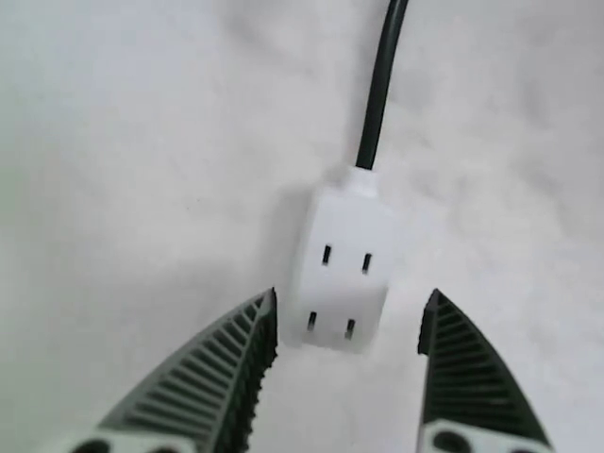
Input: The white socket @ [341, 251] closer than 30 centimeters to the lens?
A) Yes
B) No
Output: A
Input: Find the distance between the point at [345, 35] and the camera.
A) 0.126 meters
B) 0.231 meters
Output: A
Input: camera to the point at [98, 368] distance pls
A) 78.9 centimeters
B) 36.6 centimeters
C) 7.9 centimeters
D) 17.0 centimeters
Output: D
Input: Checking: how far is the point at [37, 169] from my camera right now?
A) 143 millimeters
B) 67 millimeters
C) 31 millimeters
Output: A
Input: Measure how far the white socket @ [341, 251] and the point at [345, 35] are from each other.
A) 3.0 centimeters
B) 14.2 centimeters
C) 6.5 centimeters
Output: C
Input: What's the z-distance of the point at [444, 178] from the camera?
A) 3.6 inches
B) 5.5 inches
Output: B
